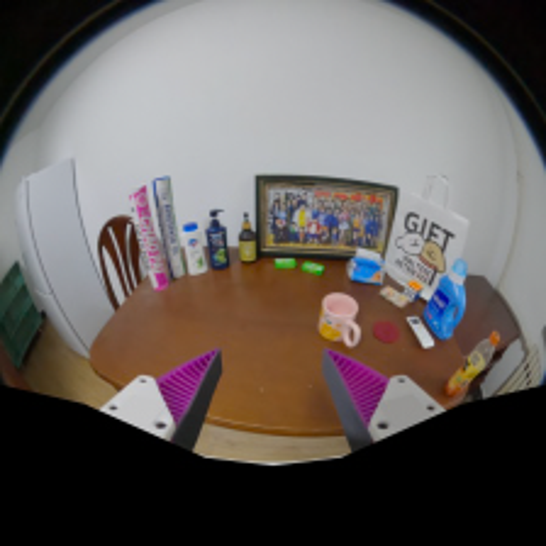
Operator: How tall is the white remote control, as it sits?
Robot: 1.8 cm
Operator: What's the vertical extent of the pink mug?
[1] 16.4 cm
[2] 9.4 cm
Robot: 2
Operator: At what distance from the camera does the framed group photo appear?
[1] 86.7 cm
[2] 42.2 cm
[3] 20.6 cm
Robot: 1
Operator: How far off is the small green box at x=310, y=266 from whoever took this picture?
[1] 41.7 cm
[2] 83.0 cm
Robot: 2
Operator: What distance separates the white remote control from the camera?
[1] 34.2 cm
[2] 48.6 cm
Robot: 2
